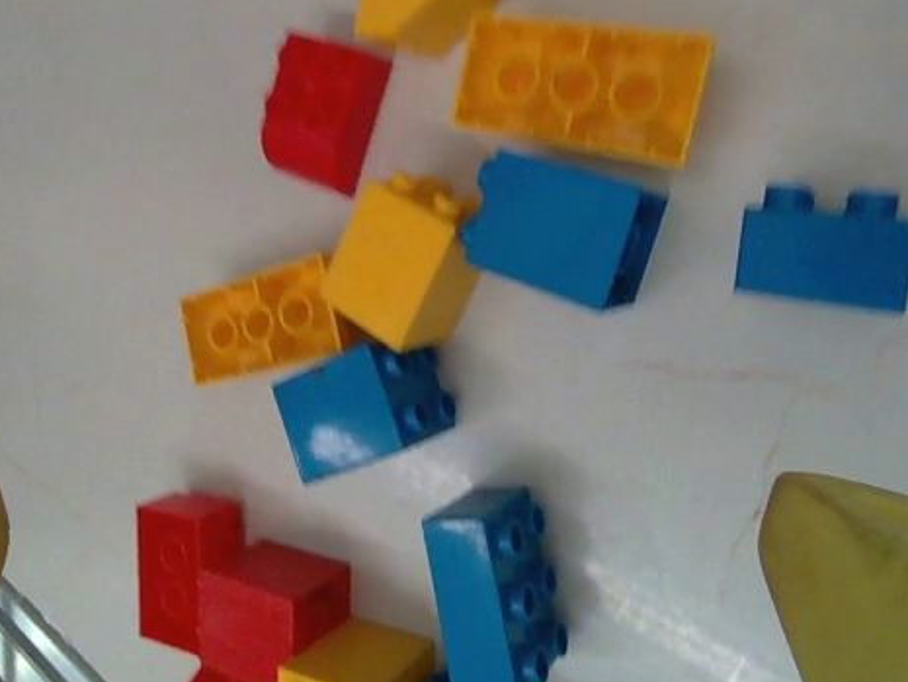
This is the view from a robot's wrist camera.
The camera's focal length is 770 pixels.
[request] Which word, left or right, makes 'the yellow-orange oblong plate-faced brick located at (x=582, y=86) is not to the ___ of the gripper' true from the camera's view?
[reply] left
[request] From the camera's view, which side of the gripper is the blue block located at (x=563, y=231) on, left or right?
[reply] right
